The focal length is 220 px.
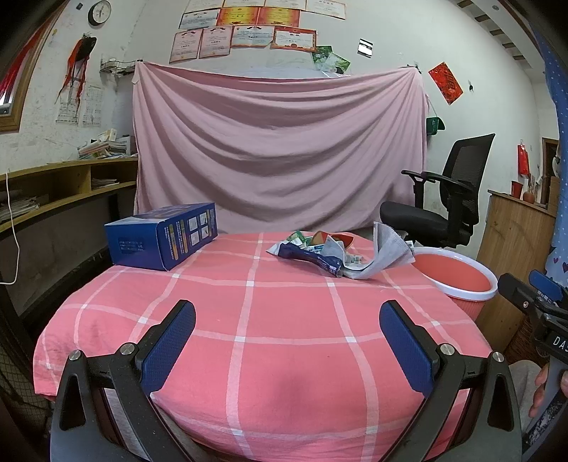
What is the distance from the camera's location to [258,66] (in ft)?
3.260

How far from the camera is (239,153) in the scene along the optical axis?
1091 millimetres

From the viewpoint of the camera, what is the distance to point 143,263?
286 mm

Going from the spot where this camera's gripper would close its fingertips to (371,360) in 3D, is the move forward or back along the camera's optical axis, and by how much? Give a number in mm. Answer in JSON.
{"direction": "forward", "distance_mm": 28}

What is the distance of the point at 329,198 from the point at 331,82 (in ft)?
2.372

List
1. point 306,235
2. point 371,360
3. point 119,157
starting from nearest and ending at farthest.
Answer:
point 371,360 < point 306,235 < point 119,157

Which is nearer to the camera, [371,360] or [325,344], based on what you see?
[371,360]

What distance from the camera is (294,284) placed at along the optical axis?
0.288 metres

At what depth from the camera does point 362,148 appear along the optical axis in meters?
1.180

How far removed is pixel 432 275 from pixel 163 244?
676mm

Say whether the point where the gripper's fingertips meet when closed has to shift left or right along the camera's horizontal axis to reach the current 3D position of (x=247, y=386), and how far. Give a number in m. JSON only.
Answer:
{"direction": "left", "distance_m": 0.028}

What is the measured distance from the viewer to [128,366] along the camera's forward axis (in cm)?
5.2

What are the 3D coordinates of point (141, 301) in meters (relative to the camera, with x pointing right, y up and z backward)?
(-0.171, -0.073, -0.211)

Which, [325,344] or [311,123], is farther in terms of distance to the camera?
[311,123]

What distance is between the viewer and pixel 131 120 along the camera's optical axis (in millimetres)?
961

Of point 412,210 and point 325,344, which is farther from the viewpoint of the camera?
point 412,210

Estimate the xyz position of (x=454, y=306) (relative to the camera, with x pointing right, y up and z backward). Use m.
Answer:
(0.245, -0.096, -0.235)

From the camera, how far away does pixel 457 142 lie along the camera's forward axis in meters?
0.884

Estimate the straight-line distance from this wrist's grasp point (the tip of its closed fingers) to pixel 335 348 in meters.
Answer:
0.092

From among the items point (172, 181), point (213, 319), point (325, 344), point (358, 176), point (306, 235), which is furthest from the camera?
point (358, 176)

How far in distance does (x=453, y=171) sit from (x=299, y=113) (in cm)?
95.1

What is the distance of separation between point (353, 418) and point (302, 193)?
117.4 centimetres

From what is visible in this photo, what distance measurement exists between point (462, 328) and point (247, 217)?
114.6cm

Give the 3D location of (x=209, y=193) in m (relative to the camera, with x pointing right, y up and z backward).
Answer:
(-0.421, 0.256, -1.147)

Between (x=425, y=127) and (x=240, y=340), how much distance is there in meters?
1.605

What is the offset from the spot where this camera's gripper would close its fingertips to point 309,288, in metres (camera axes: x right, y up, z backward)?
(0.031, -0.029, -0.150)

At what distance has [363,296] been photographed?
0.261 meters
